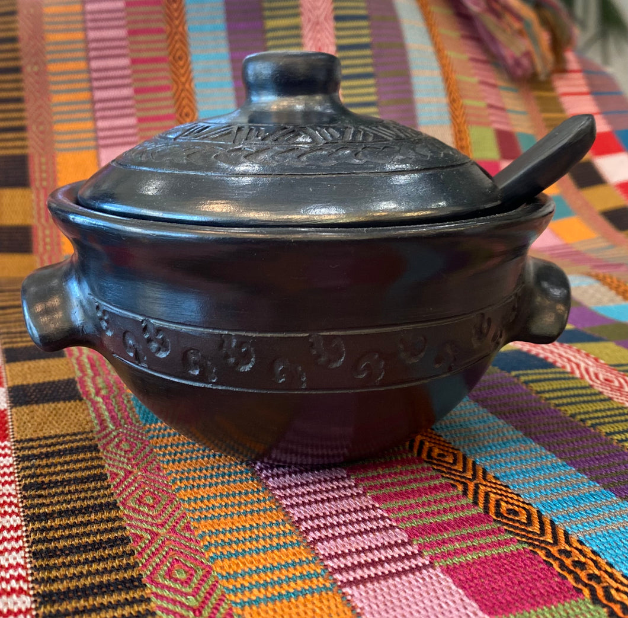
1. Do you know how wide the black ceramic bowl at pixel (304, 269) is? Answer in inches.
I'd put it at 5.8 inches.
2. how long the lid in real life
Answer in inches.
I make the lid about 4.4 inches.
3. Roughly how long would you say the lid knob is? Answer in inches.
I'd say 1.1 inches.
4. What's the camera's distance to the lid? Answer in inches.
It's 11.7 inches away.
